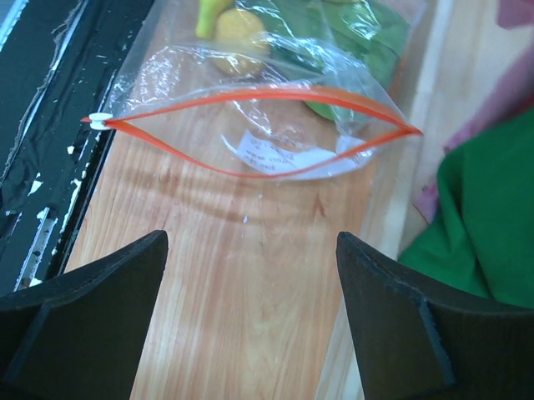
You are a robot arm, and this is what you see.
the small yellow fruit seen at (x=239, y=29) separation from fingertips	8.8 inches
